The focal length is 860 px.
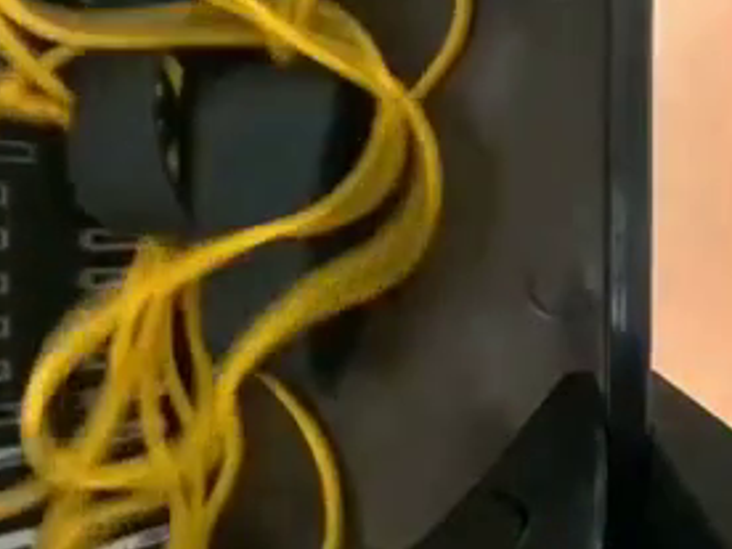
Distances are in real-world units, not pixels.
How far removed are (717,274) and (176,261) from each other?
0.424 ft

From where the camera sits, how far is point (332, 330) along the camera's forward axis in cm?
18.7

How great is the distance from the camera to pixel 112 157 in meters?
0.180

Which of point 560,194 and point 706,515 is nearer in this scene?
point 706,515

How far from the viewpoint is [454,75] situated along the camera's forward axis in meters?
0.173

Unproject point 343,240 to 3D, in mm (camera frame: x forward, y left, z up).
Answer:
(178, 4, 7)

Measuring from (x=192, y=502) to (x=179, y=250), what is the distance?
5.2cm

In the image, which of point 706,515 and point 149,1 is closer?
point 706,515

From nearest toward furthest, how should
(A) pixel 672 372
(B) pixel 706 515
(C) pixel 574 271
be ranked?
(B) pixel 706 515 < (C) pixel 574 271 < (A) pixel 672 372

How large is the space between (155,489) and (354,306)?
54mm

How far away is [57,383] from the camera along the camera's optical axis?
0.183m

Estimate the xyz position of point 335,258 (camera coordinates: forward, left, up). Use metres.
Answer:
(0.178, 0.005, 0.003)

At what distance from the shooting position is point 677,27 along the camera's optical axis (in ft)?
0.692

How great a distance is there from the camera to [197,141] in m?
0.183

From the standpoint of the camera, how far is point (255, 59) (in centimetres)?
18.0

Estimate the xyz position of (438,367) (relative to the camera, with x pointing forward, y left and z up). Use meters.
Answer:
(0.175, -0.015, -0.019)

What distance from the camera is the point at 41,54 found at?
7.18 inches

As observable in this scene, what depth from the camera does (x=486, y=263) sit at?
0.169 meters

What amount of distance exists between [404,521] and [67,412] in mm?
70

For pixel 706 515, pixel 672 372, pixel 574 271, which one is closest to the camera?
pixel 706 515

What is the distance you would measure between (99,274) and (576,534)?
5.82 inches
